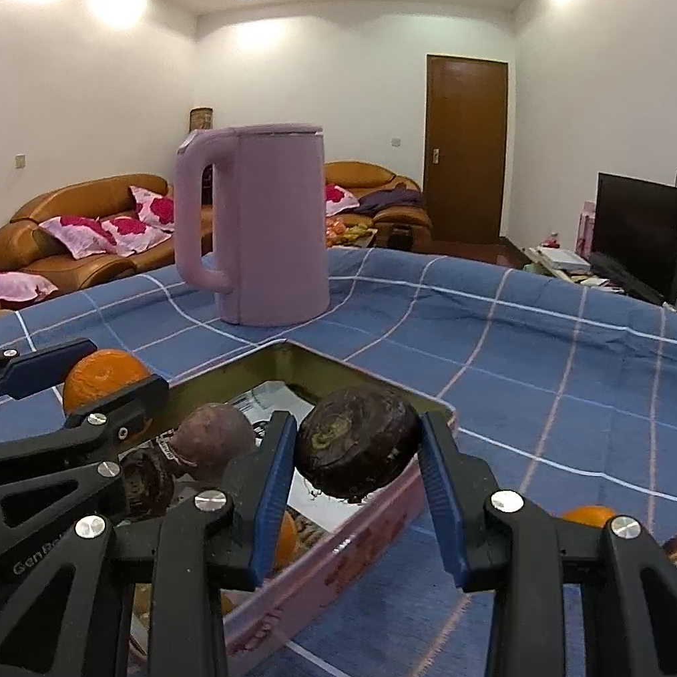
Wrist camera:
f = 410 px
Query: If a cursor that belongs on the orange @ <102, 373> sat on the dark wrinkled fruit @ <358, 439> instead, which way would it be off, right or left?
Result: Right.
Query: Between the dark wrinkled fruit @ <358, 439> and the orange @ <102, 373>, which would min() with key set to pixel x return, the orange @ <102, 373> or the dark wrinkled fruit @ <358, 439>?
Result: The orange.
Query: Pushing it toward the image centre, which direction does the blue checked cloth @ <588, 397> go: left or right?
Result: Left.
